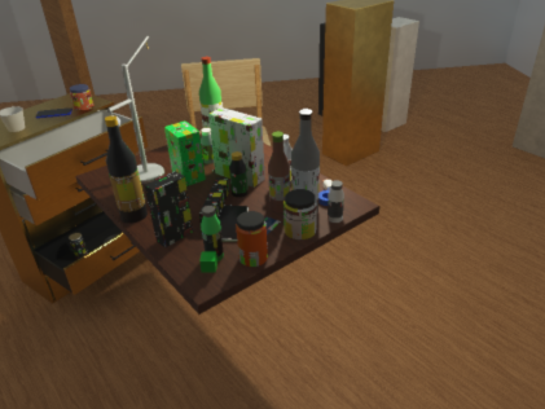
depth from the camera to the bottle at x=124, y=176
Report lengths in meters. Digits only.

1.29

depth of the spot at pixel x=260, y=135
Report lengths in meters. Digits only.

1.45

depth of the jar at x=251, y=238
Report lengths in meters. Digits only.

1.14

